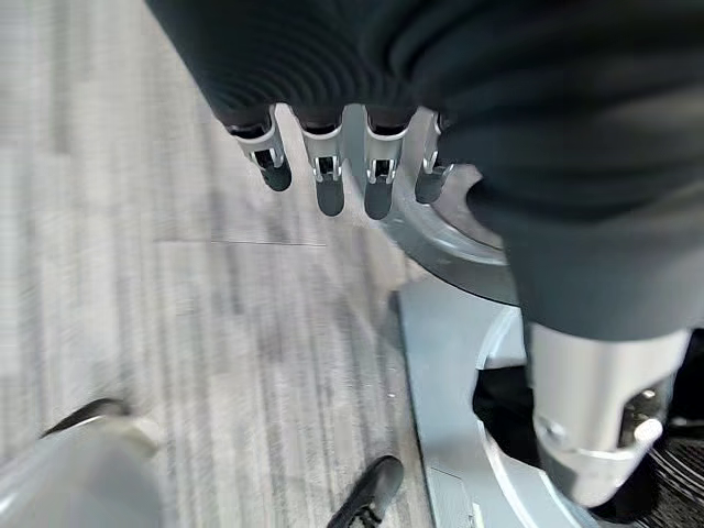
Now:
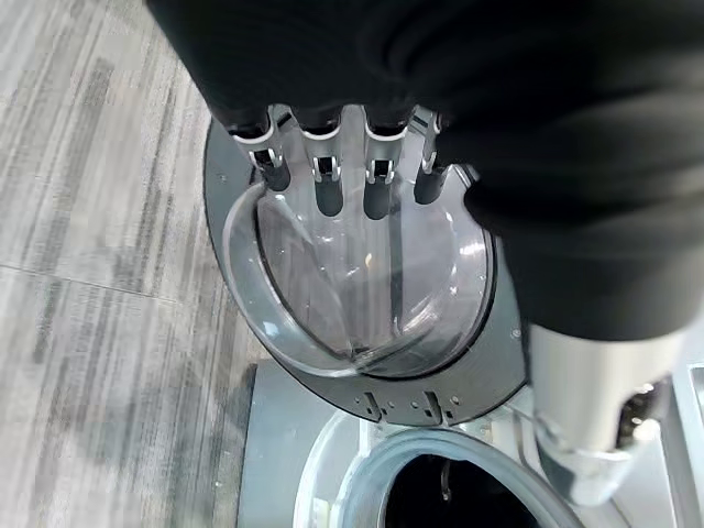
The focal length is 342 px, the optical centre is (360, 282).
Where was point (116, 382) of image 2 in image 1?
[295, 320]
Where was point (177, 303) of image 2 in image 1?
[320, 246]
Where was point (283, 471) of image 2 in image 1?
[452, 377]
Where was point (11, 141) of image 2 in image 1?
[157, 131]
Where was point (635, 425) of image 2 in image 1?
on the gripper
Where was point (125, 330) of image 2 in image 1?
[289, 277]
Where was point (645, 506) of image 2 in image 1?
out of view
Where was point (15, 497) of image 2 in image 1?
[253, 416]
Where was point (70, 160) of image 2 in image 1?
[205, 136]
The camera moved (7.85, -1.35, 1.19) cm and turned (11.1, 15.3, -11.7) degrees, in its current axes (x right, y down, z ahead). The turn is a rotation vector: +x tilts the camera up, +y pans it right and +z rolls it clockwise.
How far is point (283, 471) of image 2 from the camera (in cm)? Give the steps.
Match in image 1: (452, 377)
Lens distortion: small
Corrected for the turn = (452, 377) rotated by (-11.1, -15.3, 11.7) degrees = (333, 458)
Parallax in x = 333 - 283 = 50 px
Pixels from centre = 333 - 360 = -27 px
Depth = (focal length × move right - pixels from centre × move ahead) / parallax = (342 × 7.85 - (-27) × 1.19) / 50 = (2684.7 - (-32.13)) / 50 = 2716.83 / 50 = 54.3 cm
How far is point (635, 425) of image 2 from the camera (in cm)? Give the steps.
Match in image 1: it moves with the camera, so can't triangulate
Depth by eye ≈ 7.7 cm
